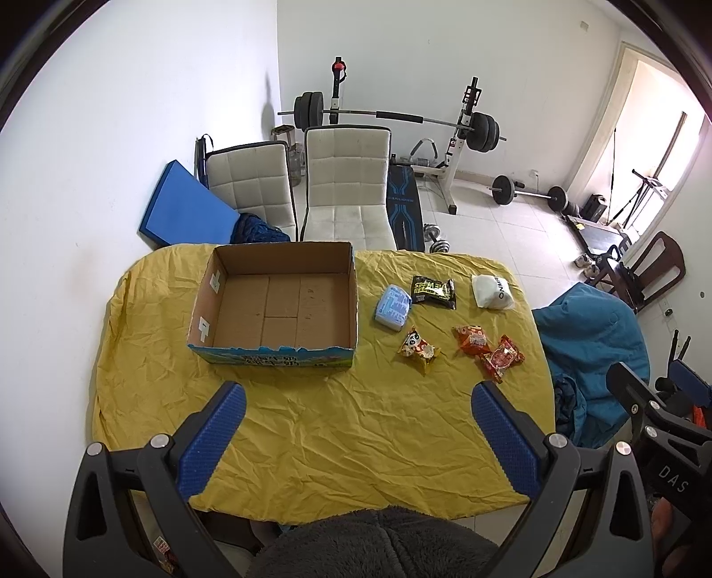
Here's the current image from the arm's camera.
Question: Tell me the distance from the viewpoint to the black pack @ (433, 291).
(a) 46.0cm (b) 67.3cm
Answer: (b) 67.3cm

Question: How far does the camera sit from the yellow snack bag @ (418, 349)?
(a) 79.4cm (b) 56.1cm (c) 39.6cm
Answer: (b) 56.1cm

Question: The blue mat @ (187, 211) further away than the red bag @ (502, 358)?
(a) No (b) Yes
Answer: (b) Yes

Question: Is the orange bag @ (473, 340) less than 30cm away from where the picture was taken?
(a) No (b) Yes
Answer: (a) No

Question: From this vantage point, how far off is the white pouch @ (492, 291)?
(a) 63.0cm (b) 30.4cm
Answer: (a) 63.0cm

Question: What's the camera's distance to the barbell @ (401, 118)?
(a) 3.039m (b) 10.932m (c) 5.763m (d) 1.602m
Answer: (d) 1.602m

